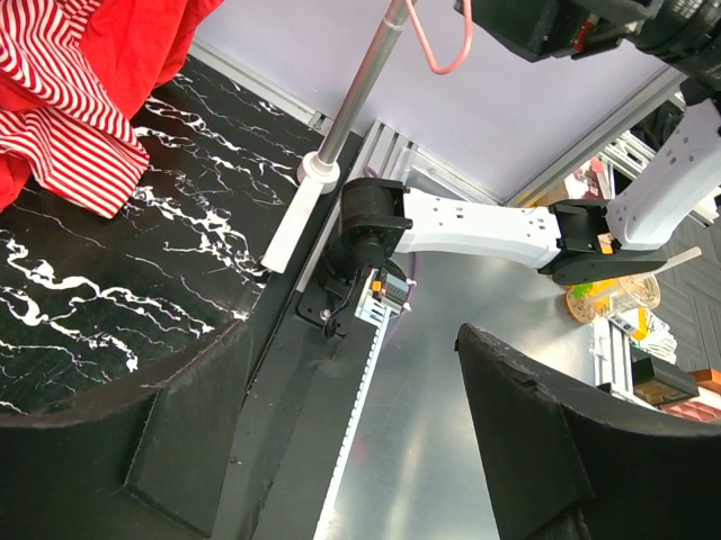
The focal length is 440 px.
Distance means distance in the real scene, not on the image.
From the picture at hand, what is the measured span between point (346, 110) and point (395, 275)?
231 millimetres

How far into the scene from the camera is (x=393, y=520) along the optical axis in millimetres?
474

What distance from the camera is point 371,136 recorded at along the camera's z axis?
2.463 feet

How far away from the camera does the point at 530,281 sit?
75.6cm

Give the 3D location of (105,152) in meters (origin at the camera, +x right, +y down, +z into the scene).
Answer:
(-0.283, -0.134, 0.480)

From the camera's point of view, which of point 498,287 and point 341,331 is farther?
point 498,287

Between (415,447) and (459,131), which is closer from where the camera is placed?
(415,447)

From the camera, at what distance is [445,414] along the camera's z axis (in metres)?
0.56

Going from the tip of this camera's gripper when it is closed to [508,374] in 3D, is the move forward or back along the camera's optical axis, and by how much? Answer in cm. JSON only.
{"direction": "back", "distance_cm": 4.8}

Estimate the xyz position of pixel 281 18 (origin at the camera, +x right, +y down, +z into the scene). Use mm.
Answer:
(-127, -400, 680)

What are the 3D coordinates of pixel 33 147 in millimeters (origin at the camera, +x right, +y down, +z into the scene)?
(-327, -126, 432)

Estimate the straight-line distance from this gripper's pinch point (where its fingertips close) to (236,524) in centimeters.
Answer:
35.6

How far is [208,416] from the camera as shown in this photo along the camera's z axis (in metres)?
0.11

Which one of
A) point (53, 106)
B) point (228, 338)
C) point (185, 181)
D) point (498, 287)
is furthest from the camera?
point (498, 287)

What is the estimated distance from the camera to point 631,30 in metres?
0.27

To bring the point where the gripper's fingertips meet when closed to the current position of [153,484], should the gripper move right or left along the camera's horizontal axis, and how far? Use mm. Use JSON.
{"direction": "left", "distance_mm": 37}

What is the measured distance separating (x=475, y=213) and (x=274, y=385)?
11.64 inches

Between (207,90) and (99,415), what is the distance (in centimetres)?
66.8

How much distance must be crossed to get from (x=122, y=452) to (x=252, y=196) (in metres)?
0.55

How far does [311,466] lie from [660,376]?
159.1 centimetres

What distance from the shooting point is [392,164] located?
74.0 centimetres

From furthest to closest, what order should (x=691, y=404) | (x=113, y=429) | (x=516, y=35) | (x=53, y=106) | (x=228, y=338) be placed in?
(x=691, y=404) > (x=53, y=106) > (x=516, y=35) > (x=228, y=338) > (x=113, y=429)

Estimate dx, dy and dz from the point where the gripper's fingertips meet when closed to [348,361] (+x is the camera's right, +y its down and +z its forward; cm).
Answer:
(-1.5, 8.7, 38.6)

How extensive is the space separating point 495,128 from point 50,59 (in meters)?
0.61

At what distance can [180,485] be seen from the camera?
0.303ft

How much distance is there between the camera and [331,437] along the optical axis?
1.588ft

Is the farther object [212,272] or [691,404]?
[691,404]
